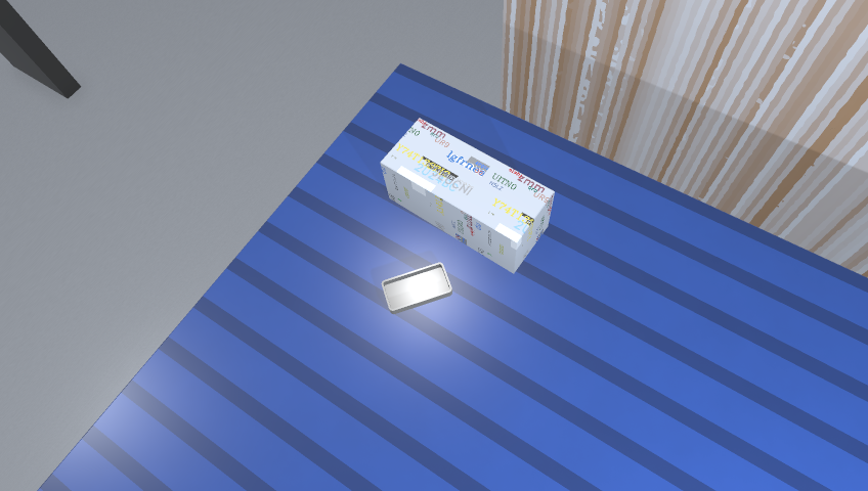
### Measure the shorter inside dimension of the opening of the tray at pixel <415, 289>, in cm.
Approximately 3.0cm

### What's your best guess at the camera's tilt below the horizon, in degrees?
Approximately 63°

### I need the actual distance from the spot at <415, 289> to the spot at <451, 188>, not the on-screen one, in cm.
Approximately 10.9cm

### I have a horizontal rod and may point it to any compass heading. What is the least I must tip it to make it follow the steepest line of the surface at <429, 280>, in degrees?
Approximately 0°

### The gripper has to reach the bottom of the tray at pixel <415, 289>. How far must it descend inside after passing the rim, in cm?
Approximately 0.8cm

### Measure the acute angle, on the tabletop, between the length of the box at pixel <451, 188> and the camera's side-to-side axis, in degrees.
Approximately 36°

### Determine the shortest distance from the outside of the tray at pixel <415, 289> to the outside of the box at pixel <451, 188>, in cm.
Approximately 3.4cm

